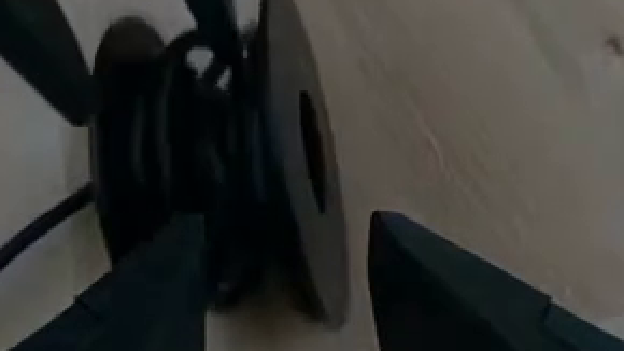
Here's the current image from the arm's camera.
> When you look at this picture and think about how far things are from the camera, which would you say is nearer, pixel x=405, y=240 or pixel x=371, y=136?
pixel x=405, y=240
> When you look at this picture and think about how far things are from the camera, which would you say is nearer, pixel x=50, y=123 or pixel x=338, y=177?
pixel x=338, y=177
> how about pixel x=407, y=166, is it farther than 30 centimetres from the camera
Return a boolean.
false
